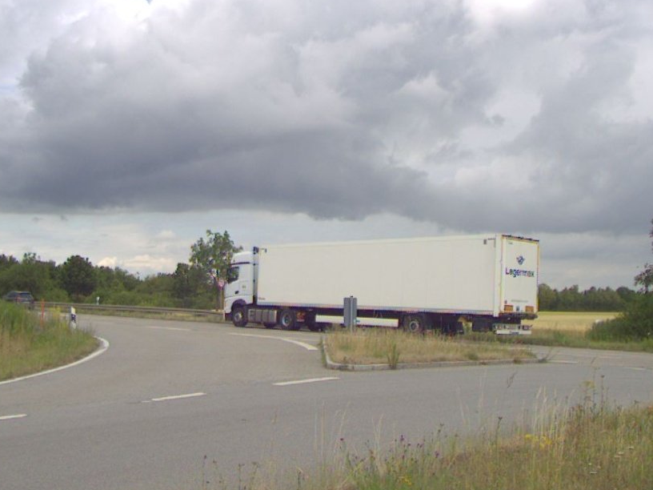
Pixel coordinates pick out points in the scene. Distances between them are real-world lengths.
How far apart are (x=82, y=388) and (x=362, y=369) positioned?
530cm

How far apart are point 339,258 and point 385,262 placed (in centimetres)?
261

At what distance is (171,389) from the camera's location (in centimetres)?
1137

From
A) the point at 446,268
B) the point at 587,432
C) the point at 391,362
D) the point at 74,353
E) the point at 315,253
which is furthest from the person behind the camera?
the point at 315,253

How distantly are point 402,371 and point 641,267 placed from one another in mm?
27263

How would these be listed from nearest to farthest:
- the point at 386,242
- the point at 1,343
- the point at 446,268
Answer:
the point at 1,343 → the point at 446,268 → the point at 386,242

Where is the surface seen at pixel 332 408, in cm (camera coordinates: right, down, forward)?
(5, 195, 974)

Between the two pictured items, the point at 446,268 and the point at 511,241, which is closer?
the point at 511,241

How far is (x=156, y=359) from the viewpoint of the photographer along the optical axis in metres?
16.1

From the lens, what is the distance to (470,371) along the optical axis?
14.6 m

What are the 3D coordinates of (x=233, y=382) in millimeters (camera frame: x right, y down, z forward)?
(-1498, 2095, 12355)

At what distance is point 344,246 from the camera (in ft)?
115

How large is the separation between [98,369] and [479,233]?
19.0 metres

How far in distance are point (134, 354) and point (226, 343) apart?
359cm

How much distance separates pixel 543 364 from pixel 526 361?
27.4 inches

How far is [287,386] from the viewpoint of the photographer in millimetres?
11995

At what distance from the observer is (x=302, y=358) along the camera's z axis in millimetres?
16447

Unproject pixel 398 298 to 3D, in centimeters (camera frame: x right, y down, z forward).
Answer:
(284, 211, 3275)

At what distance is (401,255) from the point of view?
3275 cm

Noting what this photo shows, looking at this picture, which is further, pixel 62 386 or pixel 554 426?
pixel 62 386

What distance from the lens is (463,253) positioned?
30.7 metres

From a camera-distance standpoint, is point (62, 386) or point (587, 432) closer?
point (587, 432)

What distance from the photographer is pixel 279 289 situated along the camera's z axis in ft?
124
